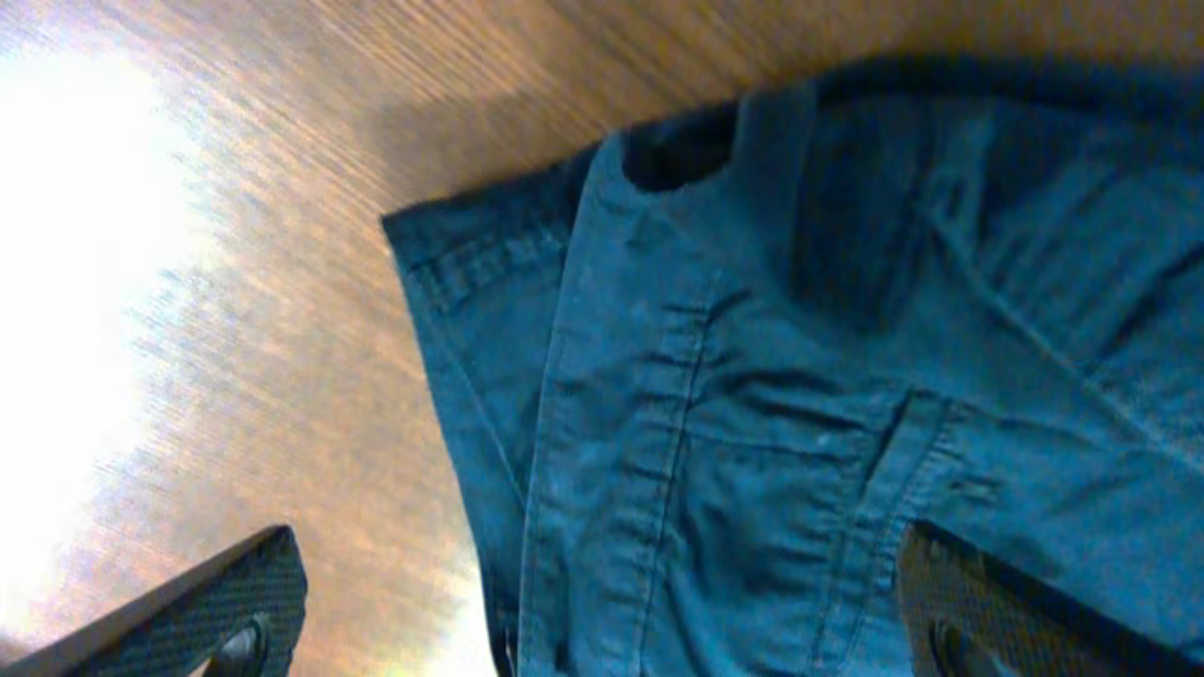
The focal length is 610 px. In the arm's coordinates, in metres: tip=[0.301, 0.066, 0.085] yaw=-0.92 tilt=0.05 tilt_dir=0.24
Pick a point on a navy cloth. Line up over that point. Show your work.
Navy cloth: pixel (813, 322)
Spot straight below the gripper: (595, 327)
Error right in the picture ≈ 0.065 m
Error up in the picture ≈ 0.001 m
Picture right, in the arm's axes = (cos(yaw), sin(yaw)) = (cos(-0.92), sin(-0.92)) = (0.606, -0.796)
Picture up, in the arm's axes = (-sin(yaw), cos(yaw)) = (0.796, 0.606)
Move = error right × picture right + error up × picture up = 0.065 × (0.606, -0.796) + 0.001 × (0.796, 0.606) = (0.040, -0.051) m
Target = tip + move = (0.301, 0.066) + (0.040, -0.051) = (0.341, 0.015) m
Length of the move = √(0.040² + (-0.051)²) = 0.065 m
Already lined up (within 0.02 m)? 0.065 ≥ 0.02, so no
